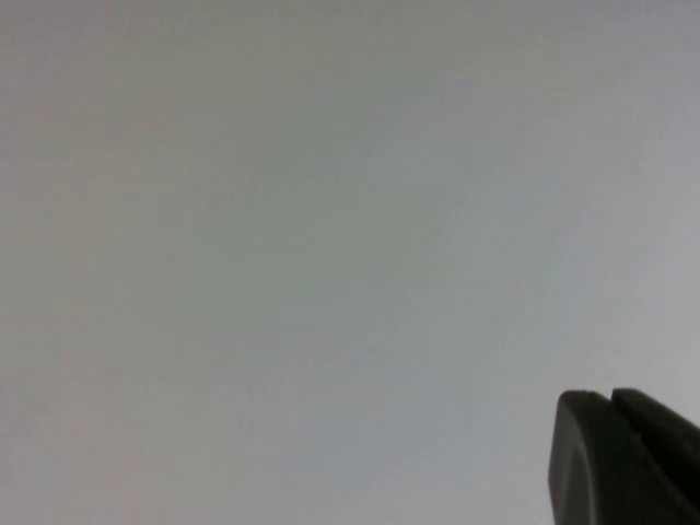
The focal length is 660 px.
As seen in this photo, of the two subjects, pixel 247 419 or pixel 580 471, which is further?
pixel 247 419

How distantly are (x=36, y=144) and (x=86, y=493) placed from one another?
0.729 feet

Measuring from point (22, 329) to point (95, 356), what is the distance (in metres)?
0.047

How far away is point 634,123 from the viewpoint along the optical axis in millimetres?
421

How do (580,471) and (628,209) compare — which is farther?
(628,209)

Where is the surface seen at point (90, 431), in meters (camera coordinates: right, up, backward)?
(-0.163, -0.102, -0.425)

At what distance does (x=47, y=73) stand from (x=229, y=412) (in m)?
0.234

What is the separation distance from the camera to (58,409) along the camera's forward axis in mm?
422

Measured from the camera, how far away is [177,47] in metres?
0.394

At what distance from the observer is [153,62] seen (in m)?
0.395

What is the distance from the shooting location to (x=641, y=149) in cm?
42.4

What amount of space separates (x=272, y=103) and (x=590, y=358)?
0.867 ft

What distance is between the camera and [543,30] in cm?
40.9

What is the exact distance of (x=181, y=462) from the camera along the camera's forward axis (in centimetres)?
43.1

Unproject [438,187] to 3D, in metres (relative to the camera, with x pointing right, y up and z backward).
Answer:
(0.058, 0.053, -0.419)

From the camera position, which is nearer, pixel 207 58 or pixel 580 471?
pixel 580 471

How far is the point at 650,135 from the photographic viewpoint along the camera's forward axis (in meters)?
0.423

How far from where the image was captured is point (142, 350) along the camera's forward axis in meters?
0.419

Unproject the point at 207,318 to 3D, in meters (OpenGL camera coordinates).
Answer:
(-0.088, -0.030, -0.419)

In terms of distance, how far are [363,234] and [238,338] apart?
0.104 meters

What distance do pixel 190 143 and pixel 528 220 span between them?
218mm
